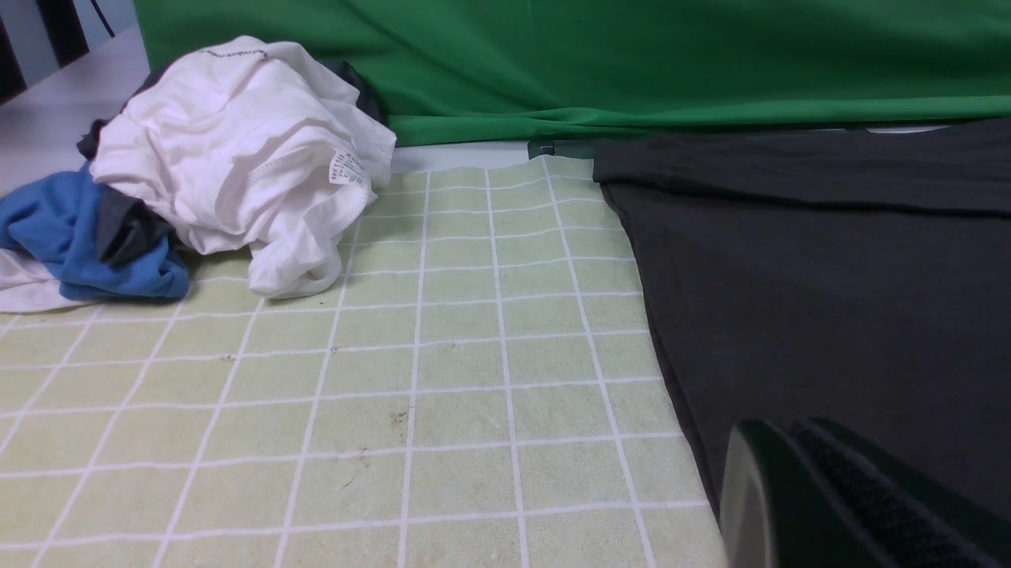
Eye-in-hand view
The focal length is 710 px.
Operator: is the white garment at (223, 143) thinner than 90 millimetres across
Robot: No
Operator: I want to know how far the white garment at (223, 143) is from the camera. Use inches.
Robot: 17.8
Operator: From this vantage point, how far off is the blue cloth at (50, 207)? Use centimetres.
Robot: 43.9
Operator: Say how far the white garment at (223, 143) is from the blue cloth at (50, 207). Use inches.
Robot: 4.3
